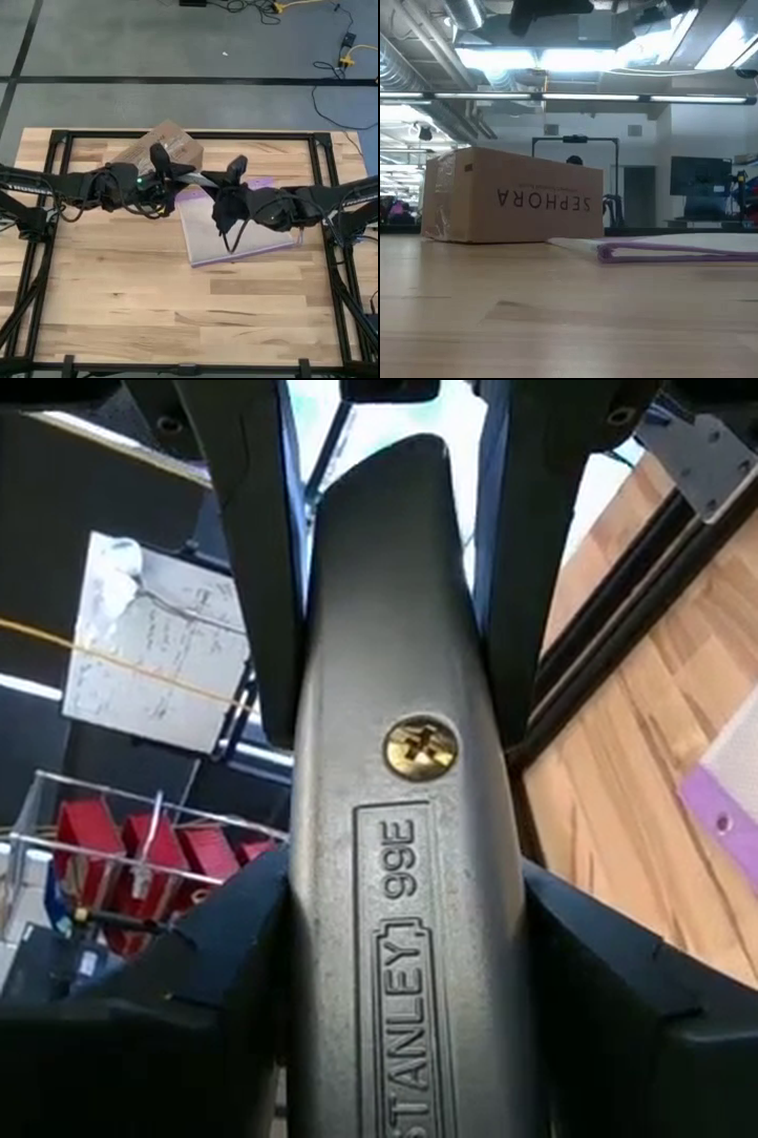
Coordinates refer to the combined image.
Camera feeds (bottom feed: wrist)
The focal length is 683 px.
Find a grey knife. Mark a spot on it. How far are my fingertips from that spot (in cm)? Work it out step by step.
Where the fingertips would meet: pixel (392, 884), depth ~ 11.0 cm
Grey knife: pixel (403, 905), depth ~ 8.0 cm
Ahead = object depth - fingertip depth = 8.0 - 11.0 = -3.0 cm
Right of the fingertips ~ -0.2 cm
Down from the fingertips ~ -0.3 cm
Distance = sqrt(ahead**2 + right**2 + down**2) = sqrt((-3.0)**2 + (-0.2)**2 + (-0.3)**2) = 3.0 cm
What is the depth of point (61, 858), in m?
3.652
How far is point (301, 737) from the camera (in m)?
0.100
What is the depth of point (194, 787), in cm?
398.6
